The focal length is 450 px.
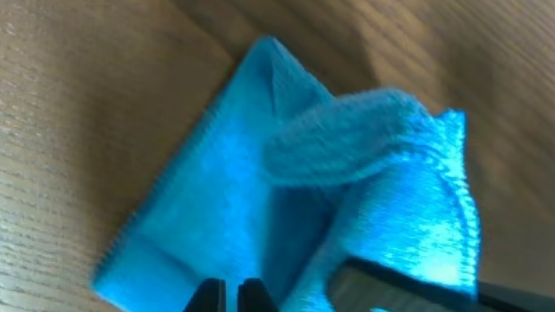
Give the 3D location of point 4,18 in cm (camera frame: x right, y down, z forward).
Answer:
(-10.4, -5.3, 16.1)

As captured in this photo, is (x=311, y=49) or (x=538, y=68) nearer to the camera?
(x=311, y=49)

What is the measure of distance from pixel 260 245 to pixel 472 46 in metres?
0.180

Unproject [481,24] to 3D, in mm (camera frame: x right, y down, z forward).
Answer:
(122, -80, 285)

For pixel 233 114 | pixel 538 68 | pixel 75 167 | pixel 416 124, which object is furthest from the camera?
pixel 538 68

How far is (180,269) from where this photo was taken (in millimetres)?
196

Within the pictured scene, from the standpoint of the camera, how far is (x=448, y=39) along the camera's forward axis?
272 millimetres

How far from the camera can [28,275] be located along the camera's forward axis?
171 millimetres

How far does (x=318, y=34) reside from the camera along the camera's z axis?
229 mm

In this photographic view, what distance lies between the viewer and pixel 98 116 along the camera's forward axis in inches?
7.07

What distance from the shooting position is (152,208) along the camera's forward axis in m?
0.190

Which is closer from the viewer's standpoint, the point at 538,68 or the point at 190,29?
the point at 190,29

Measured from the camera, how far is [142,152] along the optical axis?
19.0cm

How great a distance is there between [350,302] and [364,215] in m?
0.027

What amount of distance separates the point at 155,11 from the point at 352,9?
10.5 centimetres

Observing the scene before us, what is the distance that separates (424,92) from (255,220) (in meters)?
0.128

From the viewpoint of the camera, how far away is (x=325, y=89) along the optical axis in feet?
0.751

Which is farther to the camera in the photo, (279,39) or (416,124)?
(279,39)

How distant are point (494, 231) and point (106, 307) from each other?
236mm

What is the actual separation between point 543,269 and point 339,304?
0.243 meters

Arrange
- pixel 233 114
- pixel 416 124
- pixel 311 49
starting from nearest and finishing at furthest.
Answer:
pixel 416 124 < pixel 233 114 < pixel 311 49

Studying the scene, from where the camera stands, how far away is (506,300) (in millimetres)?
140

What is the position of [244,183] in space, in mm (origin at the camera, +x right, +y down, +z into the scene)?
(-15, 12, 204)
